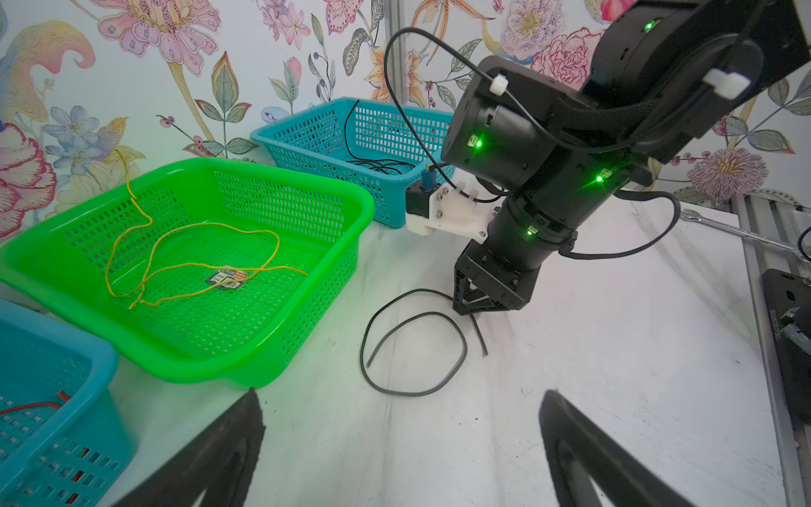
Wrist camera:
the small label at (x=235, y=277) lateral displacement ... 22.6 cm left
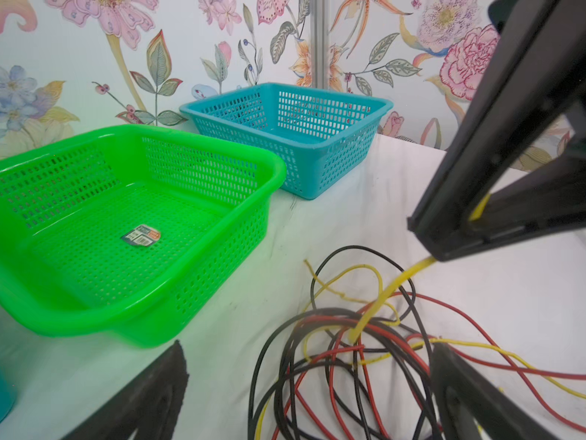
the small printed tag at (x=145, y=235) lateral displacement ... 22.8 cm left
